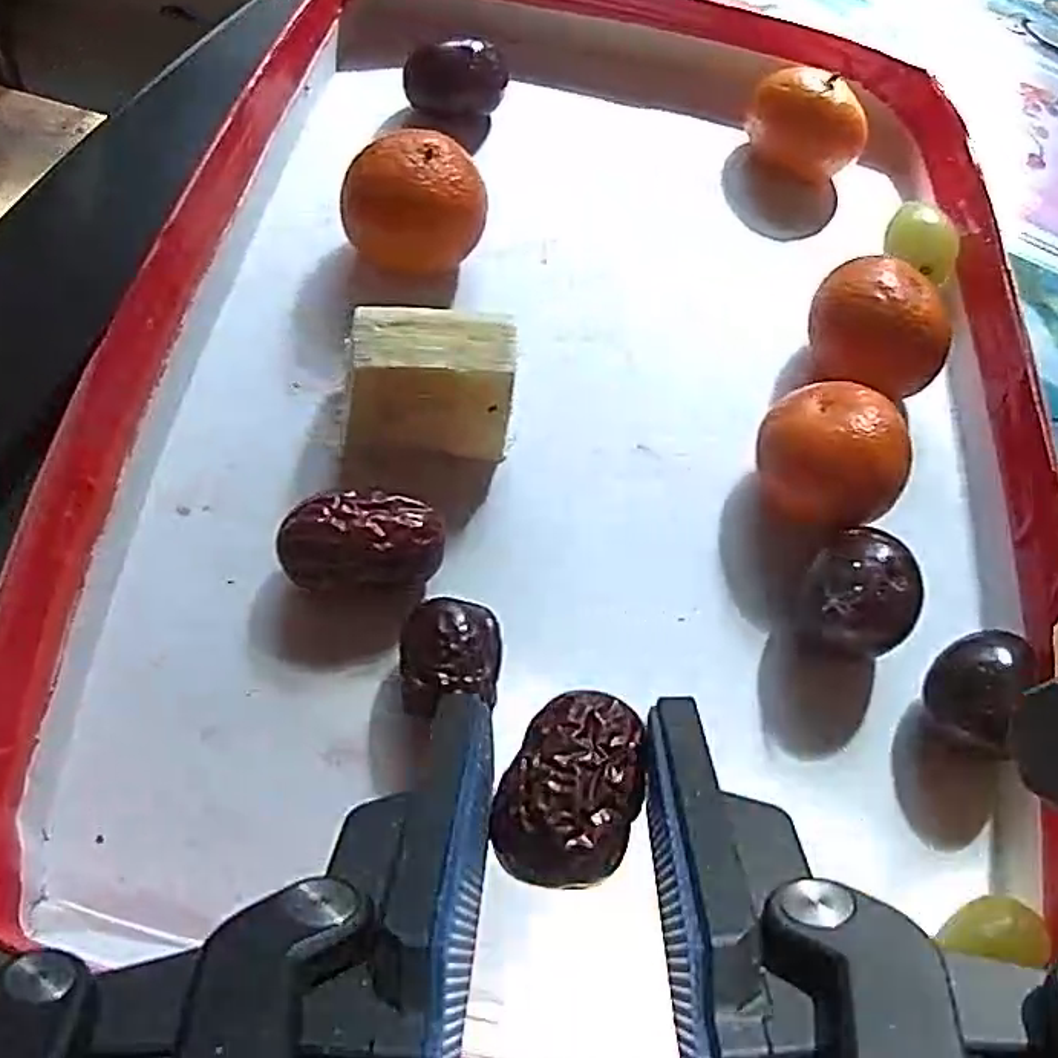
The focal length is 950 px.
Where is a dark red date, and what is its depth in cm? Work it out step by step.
Position in the image: (351, 539)
Endpoints: (275, 543), (444, 536)
Size in pixels = sqrt((444 - 275)^2 + (543 - 536)^2) = 169 px
Real size ≈ 3.2 cm
Distance from the camera = focal length * real size / size in pixels = 950 * 3.2 / 169 = 18.0 cm
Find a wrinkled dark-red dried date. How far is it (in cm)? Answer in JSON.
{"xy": [573, 787], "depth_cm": 11.5}
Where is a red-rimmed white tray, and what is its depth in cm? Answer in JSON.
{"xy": [173, 732], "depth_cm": 16.6}
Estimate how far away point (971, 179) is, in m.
0.26
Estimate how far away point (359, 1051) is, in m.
0.07
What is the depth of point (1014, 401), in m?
0.22
